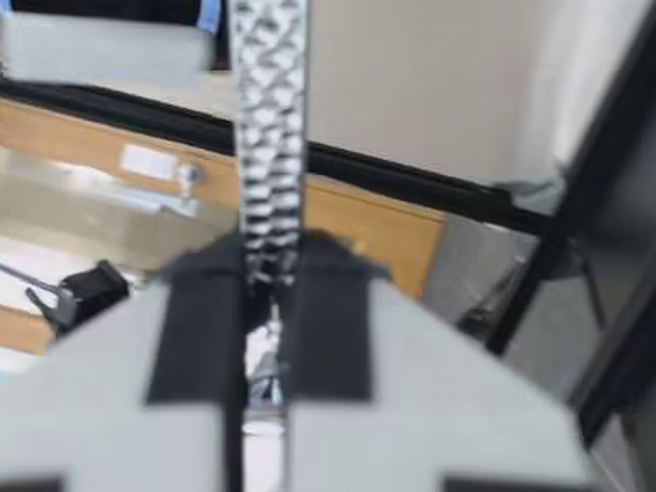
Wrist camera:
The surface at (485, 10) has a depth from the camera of 78.4 centimeters.
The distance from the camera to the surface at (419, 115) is 79.9 centimeters.
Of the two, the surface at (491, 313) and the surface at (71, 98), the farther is the surface at (491, 313).
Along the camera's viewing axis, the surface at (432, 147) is 80.7 centimeters out.
